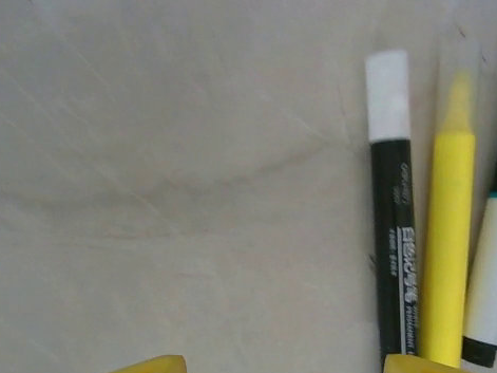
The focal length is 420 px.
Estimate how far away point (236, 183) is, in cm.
14.9
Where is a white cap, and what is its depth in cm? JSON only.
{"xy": [388, 93], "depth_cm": 15.7}
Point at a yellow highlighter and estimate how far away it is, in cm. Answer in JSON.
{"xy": [448, 250], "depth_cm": 15.3}
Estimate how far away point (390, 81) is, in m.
0.16
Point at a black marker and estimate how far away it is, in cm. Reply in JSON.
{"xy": [394, 250], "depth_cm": 14.8}
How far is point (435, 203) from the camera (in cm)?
15.8
